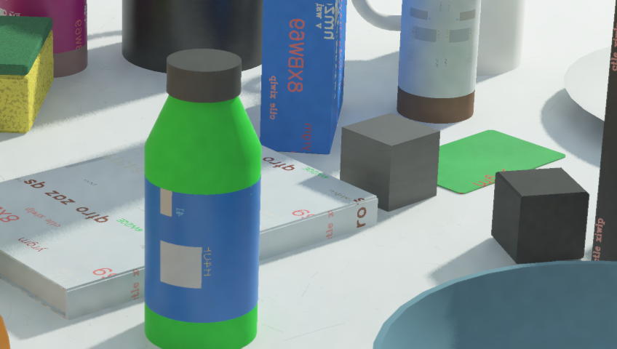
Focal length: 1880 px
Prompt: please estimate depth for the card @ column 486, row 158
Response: 39.2 inches

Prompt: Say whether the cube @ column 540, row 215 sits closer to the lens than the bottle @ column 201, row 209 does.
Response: no

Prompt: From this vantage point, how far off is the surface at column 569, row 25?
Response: 48.6 inches

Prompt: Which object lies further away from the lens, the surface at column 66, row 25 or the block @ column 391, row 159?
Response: the surface at column 66, row 25

